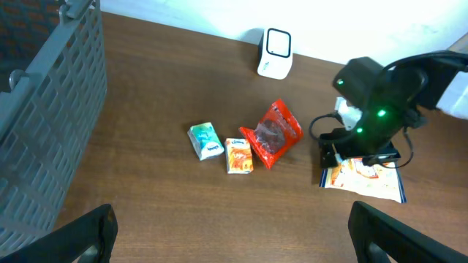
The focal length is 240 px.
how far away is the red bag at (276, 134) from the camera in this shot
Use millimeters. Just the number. 554
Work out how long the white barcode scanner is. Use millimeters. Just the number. 135
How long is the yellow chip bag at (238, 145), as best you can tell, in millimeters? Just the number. 74
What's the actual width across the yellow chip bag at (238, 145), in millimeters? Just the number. 52
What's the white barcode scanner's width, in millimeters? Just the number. 93
